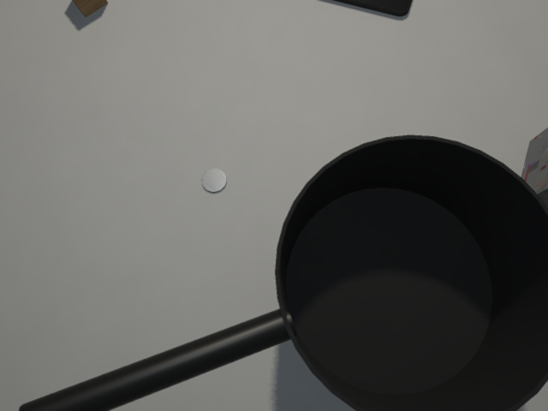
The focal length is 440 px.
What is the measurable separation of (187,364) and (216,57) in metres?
0.331

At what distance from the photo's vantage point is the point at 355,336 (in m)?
0.393

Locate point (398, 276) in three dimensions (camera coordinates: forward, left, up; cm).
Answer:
(40.5, -11.5, -6.6)

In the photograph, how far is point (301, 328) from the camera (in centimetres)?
39.6

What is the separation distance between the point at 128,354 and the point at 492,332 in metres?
0.323

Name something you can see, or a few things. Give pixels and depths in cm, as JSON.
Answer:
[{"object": "coin", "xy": [214, 180], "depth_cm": 43.9}, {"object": "pot", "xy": [389, 288], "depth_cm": 40.2}]

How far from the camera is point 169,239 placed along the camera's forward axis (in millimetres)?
427

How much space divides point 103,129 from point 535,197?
40.1 cm

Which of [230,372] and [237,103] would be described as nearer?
[230,372]

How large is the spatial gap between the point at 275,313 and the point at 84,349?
8.42 inches

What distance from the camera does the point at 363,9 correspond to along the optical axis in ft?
1.594

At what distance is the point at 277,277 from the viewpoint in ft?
0.980

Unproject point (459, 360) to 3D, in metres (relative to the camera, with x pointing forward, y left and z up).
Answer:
(0.384, -0.163, -0.136)

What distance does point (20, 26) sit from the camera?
49.8 centimetres

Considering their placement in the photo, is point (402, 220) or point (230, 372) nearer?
point (230, 372)

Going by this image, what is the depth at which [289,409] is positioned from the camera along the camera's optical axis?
0.383 m

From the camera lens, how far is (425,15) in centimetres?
48.1

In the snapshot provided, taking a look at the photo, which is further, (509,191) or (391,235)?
(391,235)
